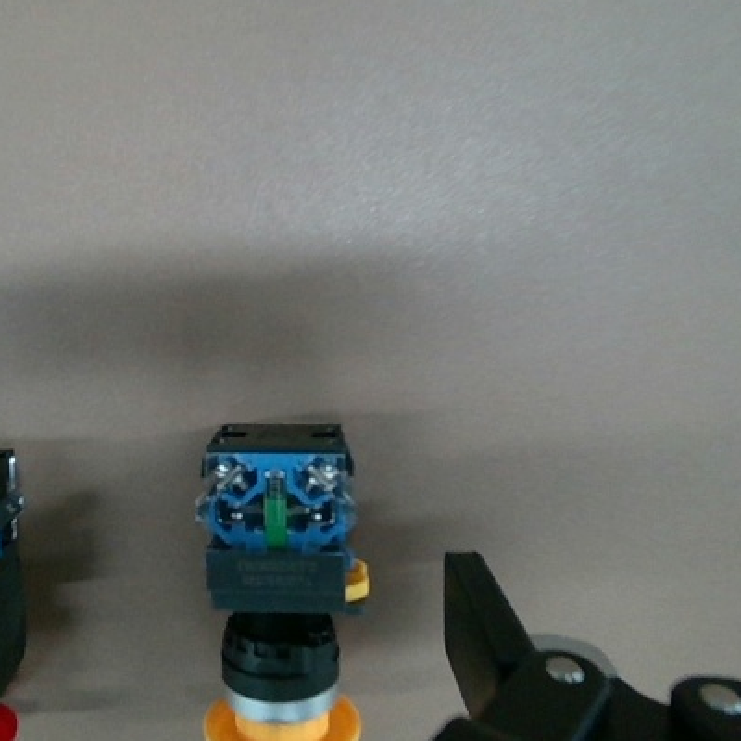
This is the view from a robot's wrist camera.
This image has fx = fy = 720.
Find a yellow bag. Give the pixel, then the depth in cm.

I can't spot any yellow bag.

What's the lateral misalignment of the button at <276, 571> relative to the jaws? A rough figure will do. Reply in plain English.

About 1 centimetre to the right.

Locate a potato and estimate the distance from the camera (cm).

No potato in view, so I can't say.

